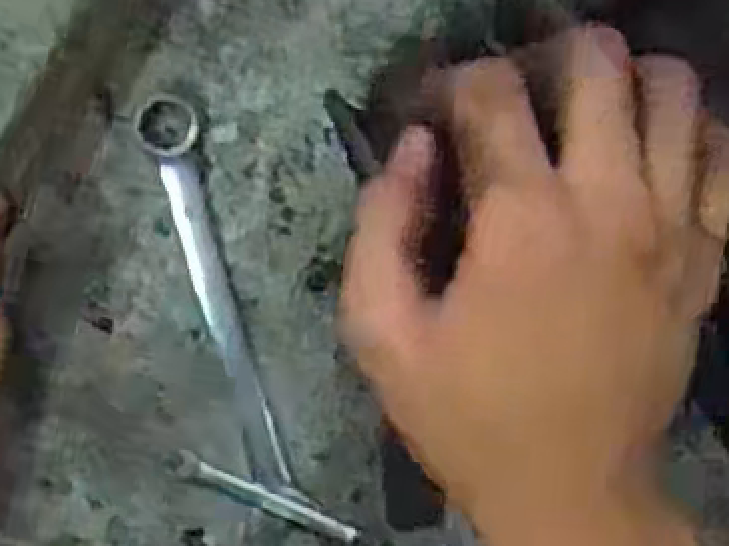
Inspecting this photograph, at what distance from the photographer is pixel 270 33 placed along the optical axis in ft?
1.75

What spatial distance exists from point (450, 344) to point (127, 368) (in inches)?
10.64

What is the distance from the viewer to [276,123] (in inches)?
21.13

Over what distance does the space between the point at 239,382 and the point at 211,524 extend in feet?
0.23

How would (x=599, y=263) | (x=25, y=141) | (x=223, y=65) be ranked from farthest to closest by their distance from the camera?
(x=223, y=65) > (x=25, y=141) > (x=599, y=263)

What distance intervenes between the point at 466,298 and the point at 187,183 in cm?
25.3

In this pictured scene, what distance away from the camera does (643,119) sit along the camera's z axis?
0.31m

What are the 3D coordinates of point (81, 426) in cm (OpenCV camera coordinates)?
(-13.3, 7.2, 54.8)

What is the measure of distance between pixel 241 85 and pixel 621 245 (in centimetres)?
27.2

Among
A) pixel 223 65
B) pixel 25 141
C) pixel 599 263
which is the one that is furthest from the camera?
pixel 223 65

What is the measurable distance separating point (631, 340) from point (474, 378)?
0.04 meters

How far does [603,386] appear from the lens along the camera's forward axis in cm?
30.7

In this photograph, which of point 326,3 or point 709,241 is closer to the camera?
point 709,241

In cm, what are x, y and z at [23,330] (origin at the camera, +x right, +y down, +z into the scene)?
(-15.8, 2.6, 53.9)

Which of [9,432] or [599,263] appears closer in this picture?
[599,263]

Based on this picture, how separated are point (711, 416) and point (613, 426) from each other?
93mm

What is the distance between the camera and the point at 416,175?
0.33m

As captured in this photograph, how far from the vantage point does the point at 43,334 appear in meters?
0.54

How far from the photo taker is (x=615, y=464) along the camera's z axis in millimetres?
317

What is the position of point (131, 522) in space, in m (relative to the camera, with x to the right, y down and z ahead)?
(-0.110, 0.118, 0.553)

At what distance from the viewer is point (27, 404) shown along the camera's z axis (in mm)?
545

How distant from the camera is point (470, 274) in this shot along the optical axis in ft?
1.00

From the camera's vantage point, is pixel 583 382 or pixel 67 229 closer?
pixel 583 382
